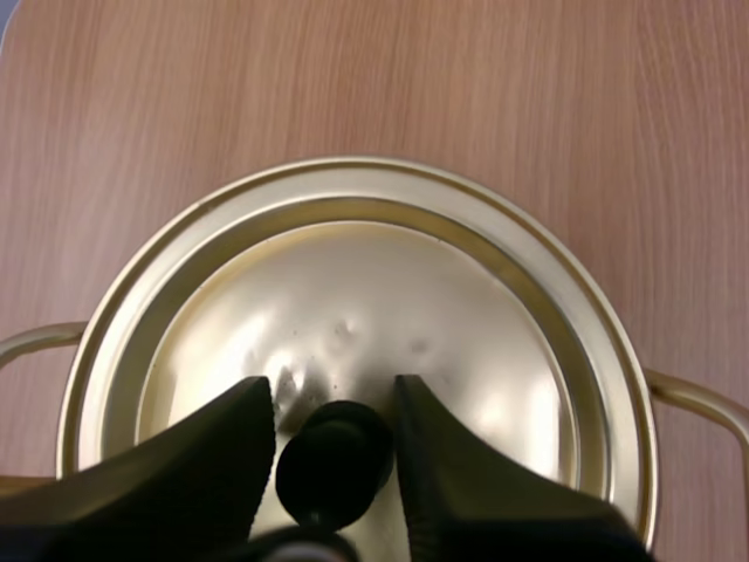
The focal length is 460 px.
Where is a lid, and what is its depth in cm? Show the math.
Position in the image: (323, 237)
Endpoints: (102, 303), (638, 365)
Span in the image = √((638 − 102)² + (365 − 303)²) = 540 px
Real span ≈ 15.8 cm
Distance = focal length × real span ÷ span in the image = 460 × 15.8 ÷ 540 = 13.5 cm
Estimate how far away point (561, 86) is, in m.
0.207
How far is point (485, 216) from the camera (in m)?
0.134
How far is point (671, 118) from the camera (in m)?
0.199
